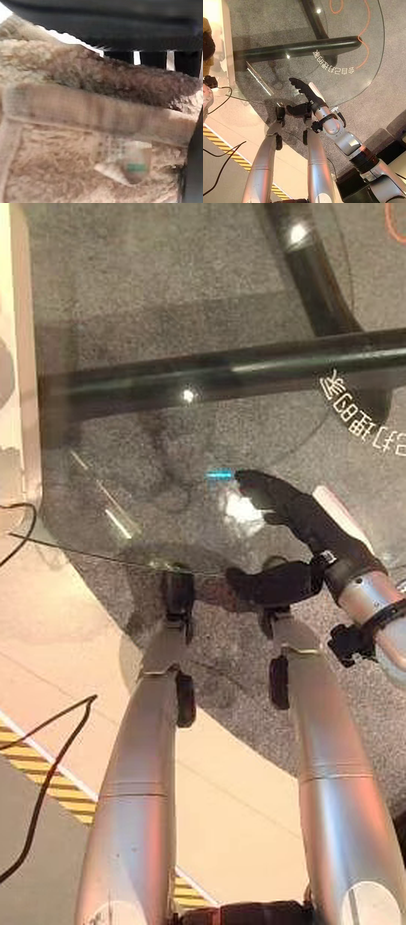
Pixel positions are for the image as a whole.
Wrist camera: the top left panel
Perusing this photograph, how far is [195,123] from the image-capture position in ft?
0.25

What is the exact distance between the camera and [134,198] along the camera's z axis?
0.284 ft

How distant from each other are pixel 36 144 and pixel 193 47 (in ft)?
0.20

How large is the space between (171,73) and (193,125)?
25 millimetres

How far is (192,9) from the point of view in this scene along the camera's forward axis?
0.161ft

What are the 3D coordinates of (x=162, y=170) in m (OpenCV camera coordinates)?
(0.023, 0.027, 0.083)

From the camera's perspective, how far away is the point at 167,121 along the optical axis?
0.08 m

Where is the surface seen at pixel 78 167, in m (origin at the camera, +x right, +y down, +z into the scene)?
(-0.008, 0.024, 0.086)

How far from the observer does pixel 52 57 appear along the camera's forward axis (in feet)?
0.30

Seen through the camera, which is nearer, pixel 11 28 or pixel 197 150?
pixel 197 150

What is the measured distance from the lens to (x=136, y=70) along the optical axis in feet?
0.29

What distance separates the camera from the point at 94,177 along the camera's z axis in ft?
0.28

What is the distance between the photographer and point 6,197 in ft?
0.28

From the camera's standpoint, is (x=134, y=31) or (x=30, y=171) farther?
(x=30, y=171)

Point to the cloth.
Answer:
(64,136)
